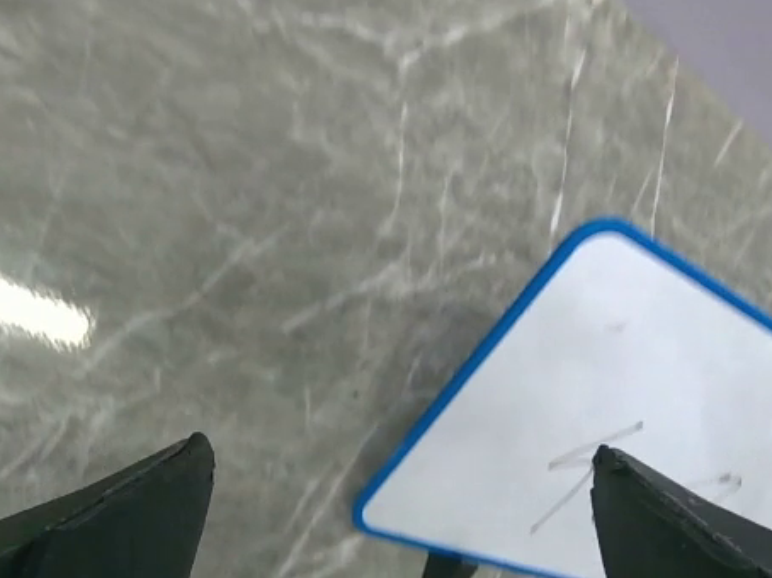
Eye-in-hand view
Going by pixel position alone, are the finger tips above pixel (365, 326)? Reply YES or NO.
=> NO
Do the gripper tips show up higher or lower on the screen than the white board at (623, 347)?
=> lower
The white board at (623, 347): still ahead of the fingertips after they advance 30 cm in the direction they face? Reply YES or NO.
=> NO
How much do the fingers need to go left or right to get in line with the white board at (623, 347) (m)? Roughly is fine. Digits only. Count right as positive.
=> 0.10
